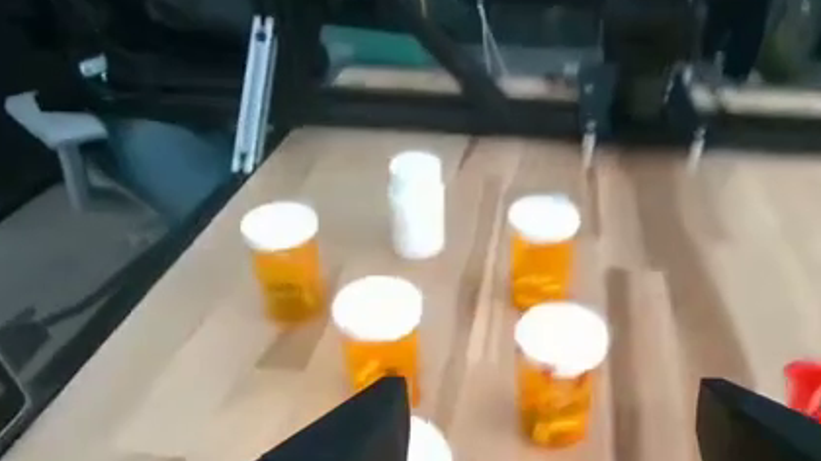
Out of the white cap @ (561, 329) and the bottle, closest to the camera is the white cap.
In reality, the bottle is 0.038 m wide.
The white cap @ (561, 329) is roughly 0.046 m across.
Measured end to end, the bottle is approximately 0.078 m.
